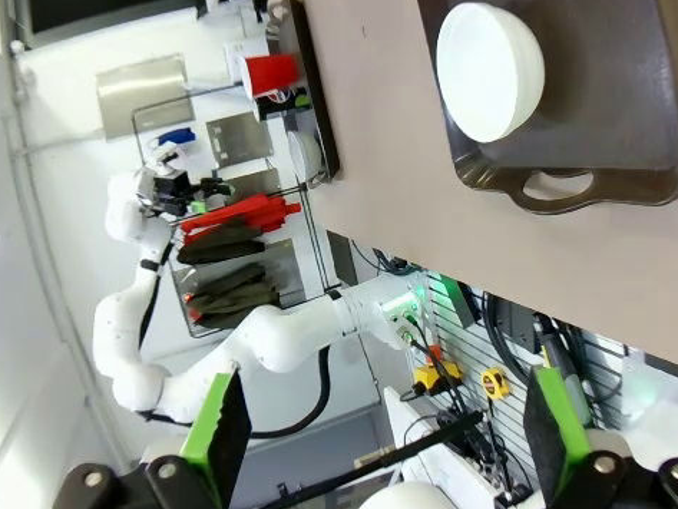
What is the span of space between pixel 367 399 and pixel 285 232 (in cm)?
176.7

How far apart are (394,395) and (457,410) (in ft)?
1.162

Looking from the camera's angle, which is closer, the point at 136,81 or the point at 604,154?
the point at 604,154

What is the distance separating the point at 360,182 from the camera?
925 mm

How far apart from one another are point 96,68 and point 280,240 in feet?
7.623

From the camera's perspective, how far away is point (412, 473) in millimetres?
1478

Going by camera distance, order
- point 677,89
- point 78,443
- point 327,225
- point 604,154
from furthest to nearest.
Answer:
point 78,443 → point 327,225 → point 604,154 → point 677,89

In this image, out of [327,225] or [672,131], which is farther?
[327,225]

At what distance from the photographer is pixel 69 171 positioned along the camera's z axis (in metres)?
4.244

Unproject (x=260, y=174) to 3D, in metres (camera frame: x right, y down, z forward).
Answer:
(-0.705, -0.708, 4.554)

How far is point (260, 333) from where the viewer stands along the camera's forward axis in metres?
1.106

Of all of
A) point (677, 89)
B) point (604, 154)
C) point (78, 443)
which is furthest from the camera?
point (78, 443)

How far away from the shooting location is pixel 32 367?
3.546 m

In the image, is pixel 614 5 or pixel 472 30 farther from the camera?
pixel 472 30

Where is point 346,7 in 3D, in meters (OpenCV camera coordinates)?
(0.007, -0.378, 0.739)

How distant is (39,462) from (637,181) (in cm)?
409.7

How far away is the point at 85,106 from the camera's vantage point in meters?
4.207

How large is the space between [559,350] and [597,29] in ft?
1.538

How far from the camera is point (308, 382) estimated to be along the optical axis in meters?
4.727

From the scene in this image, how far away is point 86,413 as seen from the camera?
169.04 inches

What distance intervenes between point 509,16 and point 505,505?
2.772 ft

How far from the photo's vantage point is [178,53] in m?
4.342

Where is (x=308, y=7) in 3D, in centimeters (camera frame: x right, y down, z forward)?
(-6.2, -46.2, 90.4)
